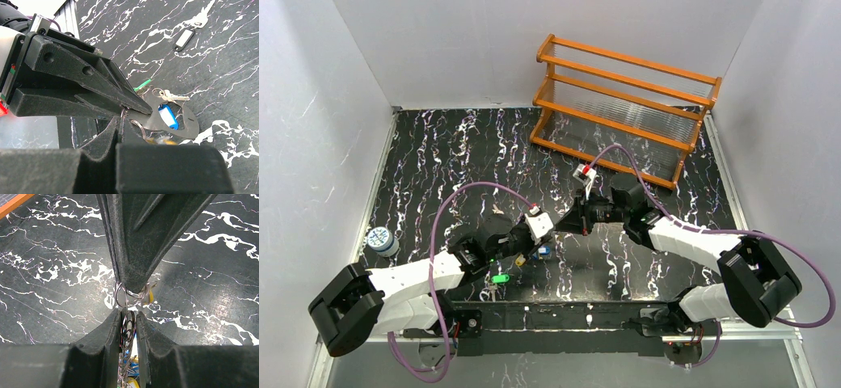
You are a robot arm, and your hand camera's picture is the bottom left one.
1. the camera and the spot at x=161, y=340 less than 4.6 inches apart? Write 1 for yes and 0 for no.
1
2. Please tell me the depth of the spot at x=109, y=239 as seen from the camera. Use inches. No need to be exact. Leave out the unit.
4
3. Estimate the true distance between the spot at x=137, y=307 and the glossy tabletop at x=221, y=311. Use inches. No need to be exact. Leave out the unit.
4
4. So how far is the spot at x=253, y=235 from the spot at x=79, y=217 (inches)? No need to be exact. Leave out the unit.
11
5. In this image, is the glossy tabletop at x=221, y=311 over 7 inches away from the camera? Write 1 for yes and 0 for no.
1
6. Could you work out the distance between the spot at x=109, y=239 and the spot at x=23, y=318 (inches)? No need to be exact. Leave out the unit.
10
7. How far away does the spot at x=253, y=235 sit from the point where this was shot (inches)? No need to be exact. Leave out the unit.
10
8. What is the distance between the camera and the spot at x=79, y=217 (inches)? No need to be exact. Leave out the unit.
13
